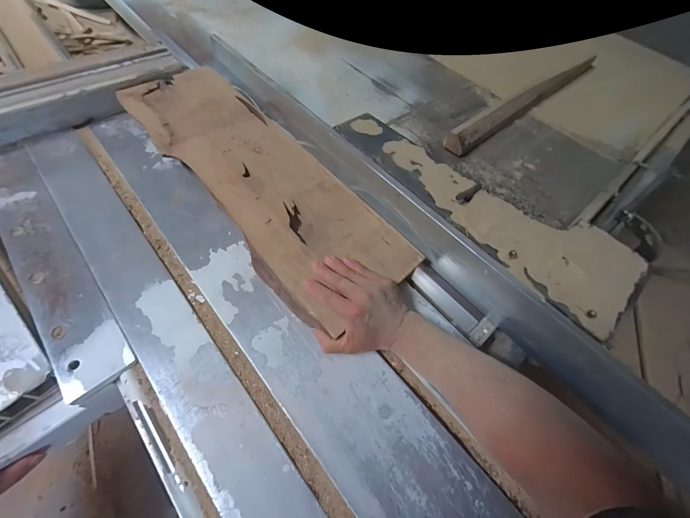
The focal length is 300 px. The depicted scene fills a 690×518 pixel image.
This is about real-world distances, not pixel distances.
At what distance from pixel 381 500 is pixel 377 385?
11.6 cm

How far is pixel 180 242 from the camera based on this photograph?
471mm

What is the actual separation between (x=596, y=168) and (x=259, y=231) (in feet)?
2.315

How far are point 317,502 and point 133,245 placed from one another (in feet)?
1.429

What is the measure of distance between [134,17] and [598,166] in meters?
1.240

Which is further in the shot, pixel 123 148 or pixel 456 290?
pixel 123 148

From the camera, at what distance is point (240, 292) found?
1.425ft

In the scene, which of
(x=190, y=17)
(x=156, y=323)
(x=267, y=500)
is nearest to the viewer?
(x=267, y=500)

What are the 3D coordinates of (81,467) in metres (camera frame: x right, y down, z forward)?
(-0.909, 0.720, 1.025)

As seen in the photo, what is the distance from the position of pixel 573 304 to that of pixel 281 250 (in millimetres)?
413

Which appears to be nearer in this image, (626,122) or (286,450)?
(286,450)

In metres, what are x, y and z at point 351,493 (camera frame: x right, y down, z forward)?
(0.007, 0.258, 0.327)

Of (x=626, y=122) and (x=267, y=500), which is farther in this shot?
(x=626, y=122)

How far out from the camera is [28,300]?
1.320 feet

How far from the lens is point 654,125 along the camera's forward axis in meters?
0.759

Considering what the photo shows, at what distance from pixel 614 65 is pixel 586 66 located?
11.4cm

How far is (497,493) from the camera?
338 millimetres

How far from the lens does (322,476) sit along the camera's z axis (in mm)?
334

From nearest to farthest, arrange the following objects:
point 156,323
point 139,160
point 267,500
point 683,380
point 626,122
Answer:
point 267,500 < point 156,323 < point 139,160 < point 626,122 < point 683,380

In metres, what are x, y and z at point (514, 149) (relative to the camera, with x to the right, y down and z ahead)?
(0.375, -0.243, 0.657)

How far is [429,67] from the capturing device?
0.819 metres

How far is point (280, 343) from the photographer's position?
0.401 meters

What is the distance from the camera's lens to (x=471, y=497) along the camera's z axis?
0.334m
